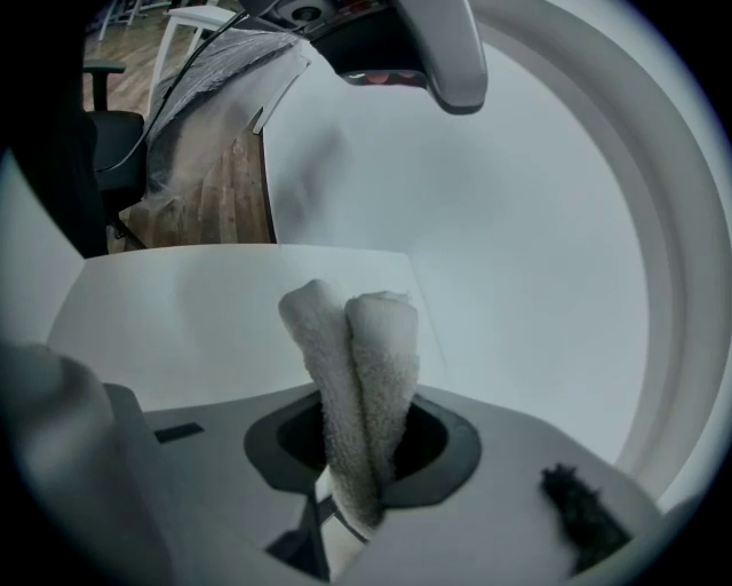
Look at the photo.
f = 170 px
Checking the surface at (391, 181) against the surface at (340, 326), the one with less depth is the surface at (340, 326).
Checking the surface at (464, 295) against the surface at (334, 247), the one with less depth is the surface at (334, 247).
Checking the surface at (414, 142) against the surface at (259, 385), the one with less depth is the surface at (259, 385).
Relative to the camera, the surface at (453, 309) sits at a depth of forty centimetres.
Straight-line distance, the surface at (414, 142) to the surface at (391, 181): thirteen centimetres.
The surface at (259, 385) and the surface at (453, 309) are forty-one centimetres apart.
